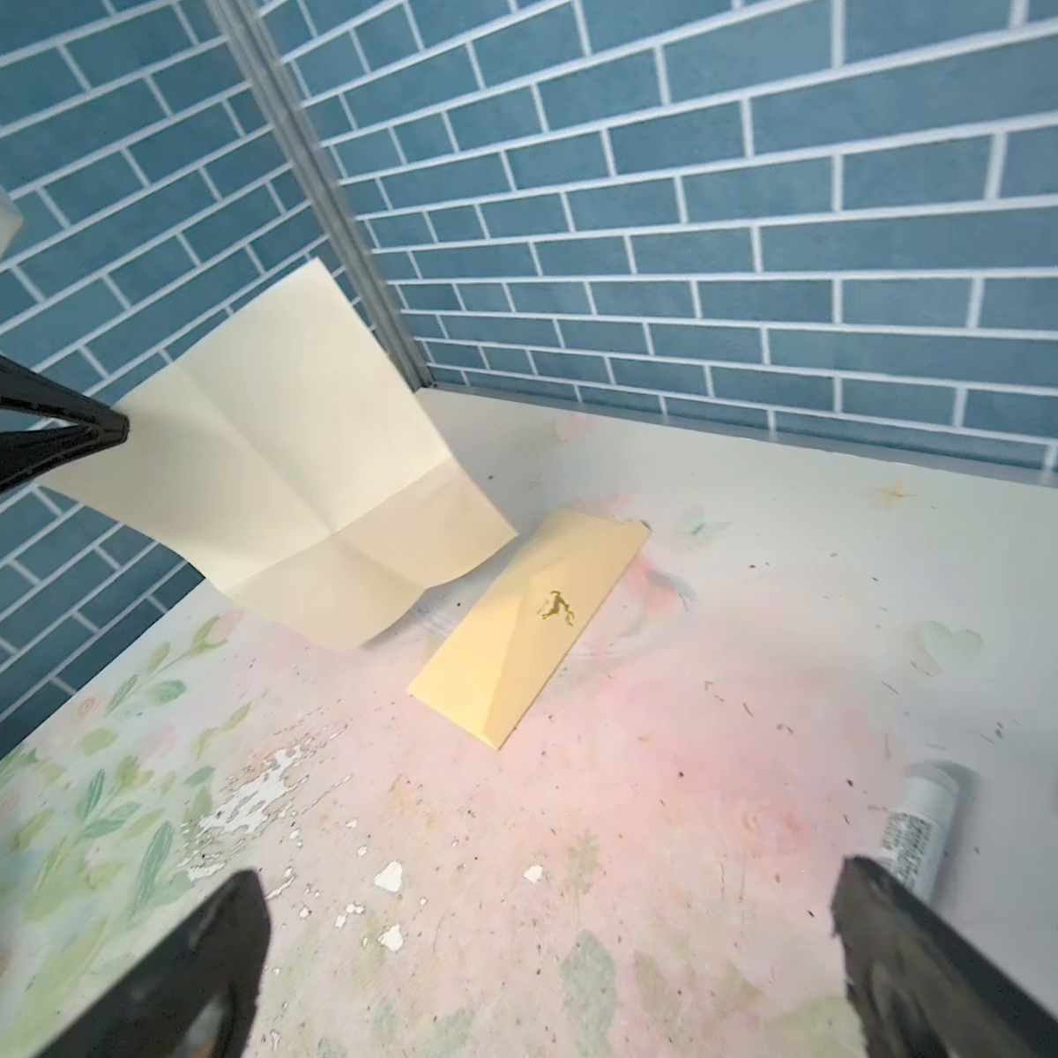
- foreground pick, the envelope at (534,622) vs the glue stick at (920,825): glue stick
- object length the envelope at (534,622) (millimeters): 220
